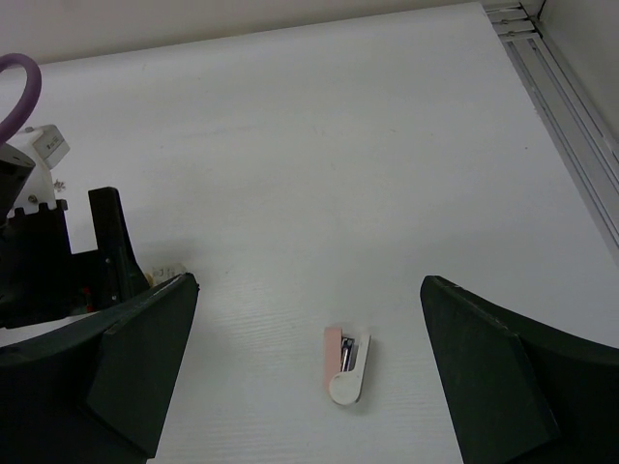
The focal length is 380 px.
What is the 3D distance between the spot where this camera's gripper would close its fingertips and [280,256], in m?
0.256

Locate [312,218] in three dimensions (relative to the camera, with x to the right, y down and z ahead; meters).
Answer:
(0.007, -0.013, 0.422)

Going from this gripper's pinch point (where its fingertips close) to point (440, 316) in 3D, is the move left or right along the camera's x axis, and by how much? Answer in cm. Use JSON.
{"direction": "right", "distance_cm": 4.5}

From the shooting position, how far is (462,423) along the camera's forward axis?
0.356 feet

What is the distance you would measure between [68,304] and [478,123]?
0.466 m

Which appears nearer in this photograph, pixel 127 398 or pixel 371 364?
pixel 127 398

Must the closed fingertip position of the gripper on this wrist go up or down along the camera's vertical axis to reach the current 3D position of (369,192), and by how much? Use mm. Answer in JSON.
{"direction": "up", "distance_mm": 63}

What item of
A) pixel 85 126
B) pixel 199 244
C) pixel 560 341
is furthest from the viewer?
pixel 85 126

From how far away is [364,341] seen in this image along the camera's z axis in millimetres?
330

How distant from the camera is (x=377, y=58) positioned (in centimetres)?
53.9

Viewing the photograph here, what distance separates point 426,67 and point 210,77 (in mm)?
307

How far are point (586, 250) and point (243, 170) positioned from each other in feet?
1.236

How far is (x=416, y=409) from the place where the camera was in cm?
32.1

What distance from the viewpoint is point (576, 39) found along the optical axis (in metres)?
0.532

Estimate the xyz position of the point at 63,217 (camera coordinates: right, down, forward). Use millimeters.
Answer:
(-183, -10, 285)

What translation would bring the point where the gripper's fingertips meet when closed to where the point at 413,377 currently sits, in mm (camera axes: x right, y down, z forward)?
(94, 108, 184)

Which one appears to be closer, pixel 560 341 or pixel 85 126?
pixel 560 341

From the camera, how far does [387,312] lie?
0.363 meters

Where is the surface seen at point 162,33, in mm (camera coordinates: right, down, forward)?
(-228, -314, 600)

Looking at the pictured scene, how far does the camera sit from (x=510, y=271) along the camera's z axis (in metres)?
0.369

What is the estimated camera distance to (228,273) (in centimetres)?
40.1

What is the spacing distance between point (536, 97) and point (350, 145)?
0.259 metres

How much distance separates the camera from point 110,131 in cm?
52.5

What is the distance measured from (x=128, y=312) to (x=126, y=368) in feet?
0.048

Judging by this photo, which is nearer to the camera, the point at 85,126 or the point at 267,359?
the point at 267,359

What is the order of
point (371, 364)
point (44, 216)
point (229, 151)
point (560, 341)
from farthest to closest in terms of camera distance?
point (229, 151), point (371, 364), point (44, 216), point (560, 341)

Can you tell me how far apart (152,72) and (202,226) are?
301mm
